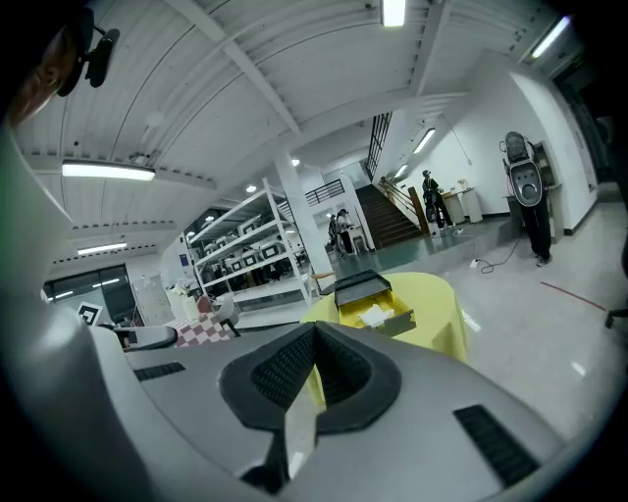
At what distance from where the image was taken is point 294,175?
2.265 metres

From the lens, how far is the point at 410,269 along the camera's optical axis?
6.563 ft

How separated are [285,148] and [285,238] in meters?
1.638

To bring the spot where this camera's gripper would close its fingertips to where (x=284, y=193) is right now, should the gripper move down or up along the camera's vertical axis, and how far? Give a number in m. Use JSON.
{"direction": "up", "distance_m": 0.971}

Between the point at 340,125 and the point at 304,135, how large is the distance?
1.967 feet

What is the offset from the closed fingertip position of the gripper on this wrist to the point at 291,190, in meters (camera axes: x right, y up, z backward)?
(-0.360, 0.998, -2.150)

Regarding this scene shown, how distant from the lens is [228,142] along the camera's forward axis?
1.866 metres

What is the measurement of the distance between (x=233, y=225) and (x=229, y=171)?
1.154 meters

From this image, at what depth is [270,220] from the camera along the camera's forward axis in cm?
206.8

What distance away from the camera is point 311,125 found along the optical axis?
200.2 centimetres

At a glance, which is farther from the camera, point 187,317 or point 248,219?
point 248,219

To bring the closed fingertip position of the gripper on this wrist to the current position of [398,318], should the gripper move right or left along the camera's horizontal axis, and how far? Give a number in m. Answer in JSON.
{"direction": "right", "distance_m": 0.224}

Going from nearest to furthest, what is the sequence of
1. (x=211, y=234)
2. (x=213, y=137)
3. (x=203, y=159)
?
(x=213, y=137) → (x=203, y=159) → (x=211, y=234)

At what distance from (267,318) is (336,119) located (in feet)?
11.208

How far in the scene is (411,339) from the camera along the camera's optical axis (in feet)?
0.979

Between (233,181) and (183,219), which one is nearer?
(233,181)

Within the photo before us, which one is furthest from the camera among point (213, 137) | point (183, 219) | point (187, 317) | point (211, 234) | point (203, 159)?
point (183, 219)

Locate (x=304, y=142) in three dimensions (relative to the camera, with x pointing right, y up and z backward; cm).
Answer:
(-17.3, 181.0, -217.9)

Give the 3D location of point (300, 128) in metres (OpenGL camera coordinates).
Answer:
(-0.235, 2.007, -2.051)

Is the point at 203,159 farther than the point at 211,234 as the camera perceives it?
No

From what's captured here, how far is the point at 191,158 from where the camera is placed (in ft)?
5.785

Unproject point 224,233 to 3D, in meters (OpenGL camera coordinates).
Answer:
(-1.906, 0.336, -2.825)

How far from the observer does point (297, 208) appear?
225.8 cm

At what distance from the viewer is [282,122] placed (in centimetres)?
189.3

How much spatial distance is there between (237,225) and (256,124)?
185.8 centimetres

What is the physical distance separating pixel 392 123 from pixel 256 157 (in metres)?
3.043

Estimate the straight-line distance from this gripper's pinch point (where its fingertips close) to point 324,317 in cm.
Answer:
55.9
